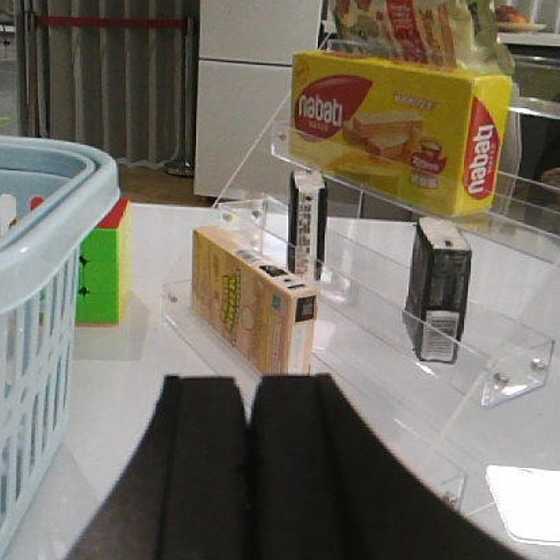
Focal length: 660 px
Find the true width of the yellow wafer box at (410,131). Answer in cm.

About 9.6 cm.

